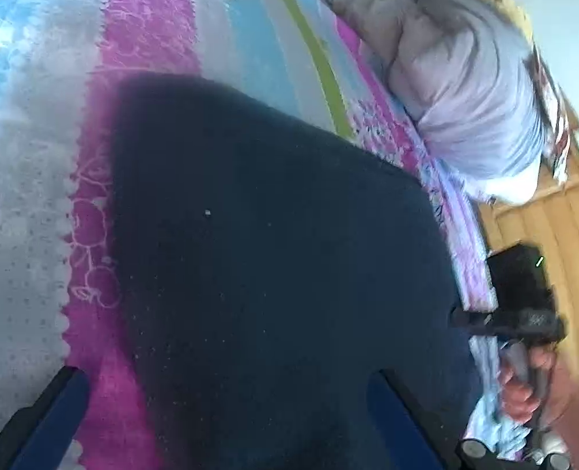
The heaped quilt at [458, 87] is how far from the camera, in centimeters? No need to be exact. 56
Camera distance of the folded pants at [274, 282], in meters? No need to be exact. 0.17
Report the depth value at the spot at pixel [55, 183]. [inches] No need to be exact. 5
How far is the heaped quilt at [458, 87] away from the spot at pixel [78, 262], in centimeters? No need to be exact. 66
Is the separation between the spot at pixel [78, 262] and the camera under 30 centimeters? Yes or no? yes
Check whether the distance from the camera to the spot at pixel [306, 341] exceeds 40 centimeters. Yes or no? no
